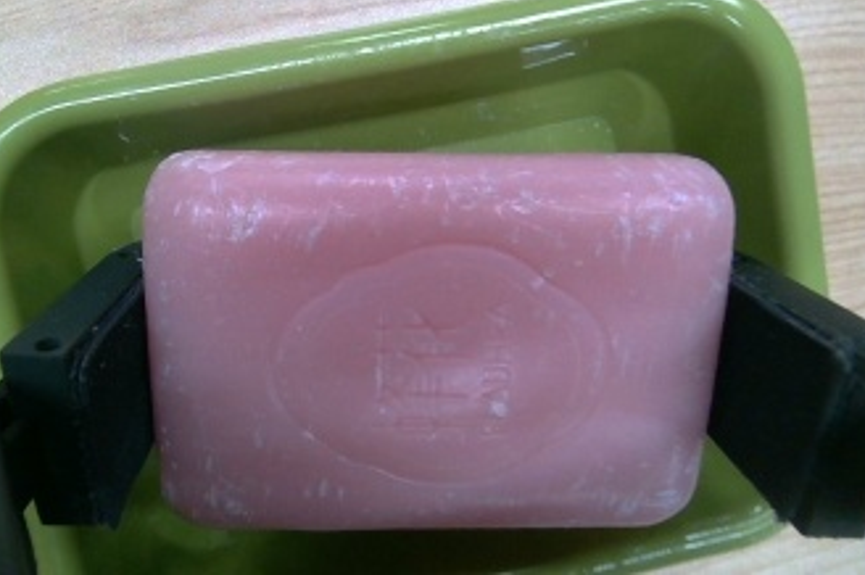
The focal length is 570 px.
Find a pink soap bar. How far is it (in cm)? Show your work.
Pixel: (436, 317)
Opposite edges: (151, 341), (715, 341)
Apparent size = 715 - 151 = 564 px
Physical size ≈ 7.5 cm
Distance from the camera = focal length * physical size / apparent size = 570 * 7.5 / 564 = 7.6 cm
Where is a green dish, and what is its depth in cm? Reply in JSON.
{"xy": [634, 64], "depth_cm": 9.9}
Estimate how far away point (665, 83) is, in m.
0.100
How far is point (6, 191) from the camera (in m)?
0.082
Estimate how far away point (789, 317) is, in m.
0.070
